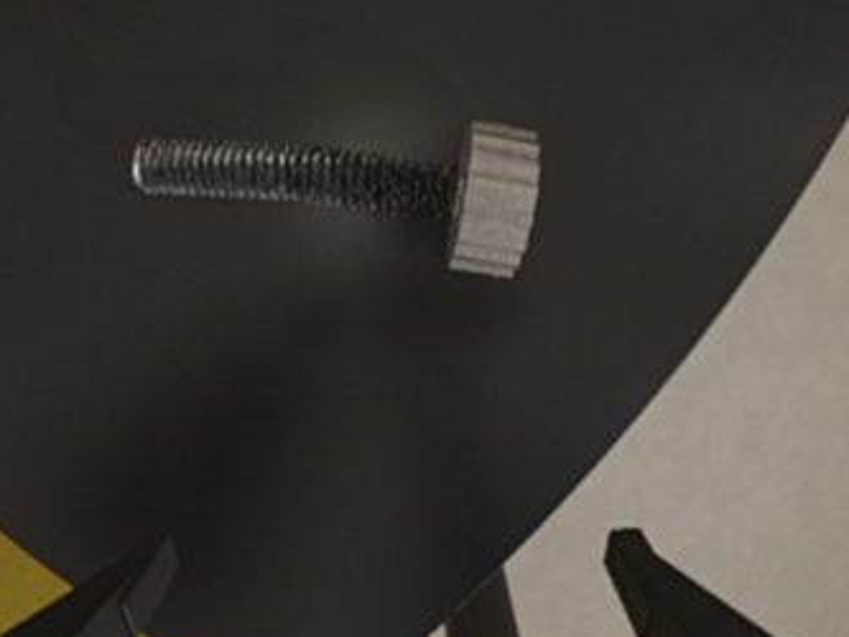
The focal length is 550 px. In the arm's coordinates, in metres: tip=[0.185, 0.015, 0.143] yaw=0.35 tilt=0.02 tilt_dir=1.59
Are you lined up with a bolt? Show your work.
Bolt: pixel (360, 182)
Going straight down, the gripper lands at: (397, 391)
Gap right in the picture ≈ -0.008 m
Gap up in the picture ≈ 0.076 m
Picture right, in the arm's axes = (cos(yaw), sin(yaw)) = (cos(0.35), sin(0.35)) = (0.939, 0.343)
Picture up, in the arm's axes = (-sin(yaw), cos(yaw)) = (-0.343, 0.939)
Move = gap right × picture right + gap up × picture up = -0.008 × (0.939, 0.343) + 0.076 × (-0.343, 0.939) = (-0.034, 0.069) m
Goal = tip + move = (0.185, 0.015) + (-0.034, 0.069) = (0.151, 0.084) m
Distance to move = √((-0.034)² + 0.069²) = 0.077 m
Lined up (within 0.02 m)? 0.077 ≥ 0.02, so no
